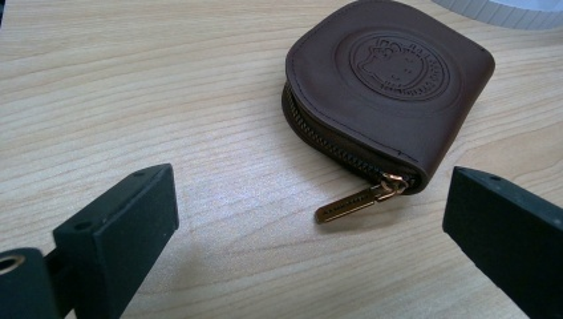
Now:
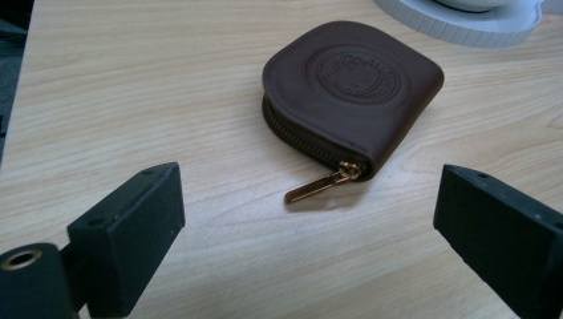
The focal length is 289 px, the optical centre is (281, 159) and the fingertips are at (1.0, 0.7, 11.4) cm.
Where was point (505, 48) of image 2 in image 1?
[549, 30]
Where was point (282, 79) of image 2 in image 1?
[309, 70]
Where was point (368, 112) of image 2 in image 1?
[414, 111]
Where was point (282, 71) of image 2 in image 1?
[308, 59]
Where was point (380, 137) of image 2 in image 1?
[430, 143]
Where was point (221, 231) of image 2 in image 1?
[238, 261]
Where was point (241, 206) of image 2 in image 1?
[262, 227]
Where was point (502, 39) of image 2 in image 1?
[549, 19]
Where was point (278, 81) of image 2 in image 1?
[304, 72]
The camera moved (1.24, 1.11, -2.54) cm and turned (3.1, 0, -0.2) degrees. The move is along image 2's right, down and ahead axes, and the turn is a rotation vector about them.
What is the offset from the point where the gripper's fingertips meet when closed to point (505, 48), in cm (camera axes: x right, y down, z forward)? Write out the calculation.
Match in image 1: (549, 30)
Lens distortion: small
Without the rotation = (549, 30) rotated by (-3.1, 0, 0.2) degrees = (543, 49)
Shift in x = 543 − 505 = 38 px
Pixels from centre = 543 − 281 = 262 px
Depth = (focal length × move right − pixels from centre × move ahead) / shift = (289 × 1.24 − 262 × (-2.54)) / 38 = (358.36 − (-665.48)) / 38 = 1023.84 / 38 = 26.9 cm
Right of the camera ≈ 21.1 cm
Down from the camera ≈ -10.4 cm
Offset = (right, down, depth) − fingertips = (21.1, -10.4, 26.9) − (1.0, 0.7, 11.4) = (20.1, -11.1, 15.5) cm
Between the fingers? no
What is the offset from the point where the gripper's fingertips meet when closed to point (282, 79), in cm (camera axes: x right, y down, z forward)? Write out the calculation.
Match in image 1: (309, 70)
Lens distortion: small
Without the rotation = (309, 70) rotated by (-3.1, 0, 0.2) degrees = (309, 87)
Shift in x = 309 − 282 = 27 px
Pixels from centre = 309 − 281 = 28 px
Depth = (focal length × move right − pixels from centre × move ahead) / shift = (289 × 1.24 − 28 × (-2.54)) / 27 = (358.36 − (-71.12)) / 27 = 429.48 / 27 = 15.9 cm
Right of the camera = (x − centre x) × depth / focal length = (282 − 281) × 15.9 / 289 = 0.1 cm
Down from the camera = (y − centre y) × depth / focal length = (79 − 159) × 15.9 / 289 = -4.4 cm
Offset = (right, down, depth) − fingertips = (0.1, -4.4, 15.9) − (1.0, 0.7, 11.4) = (-0.9, -5.1, 4.5) cm
Between the fingers? no
